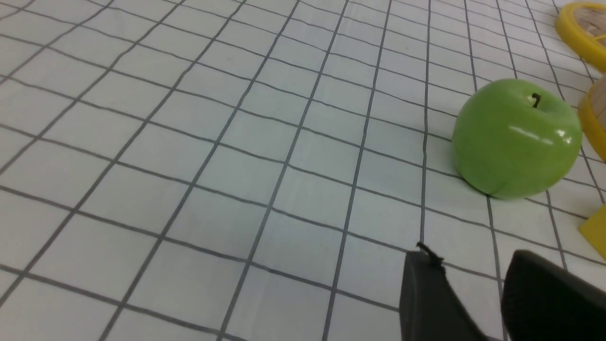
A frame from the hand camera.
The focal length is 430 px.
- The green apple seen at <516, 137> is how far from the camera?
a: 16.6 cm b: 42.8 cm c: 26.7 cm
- c: 26.7 cm
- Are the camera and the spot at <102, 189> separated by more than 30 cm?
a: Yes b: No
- b: No
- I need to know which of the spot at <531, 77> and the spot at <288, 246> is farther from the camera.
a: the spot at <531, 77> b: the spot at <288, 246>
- a: the spot at <531, 77>
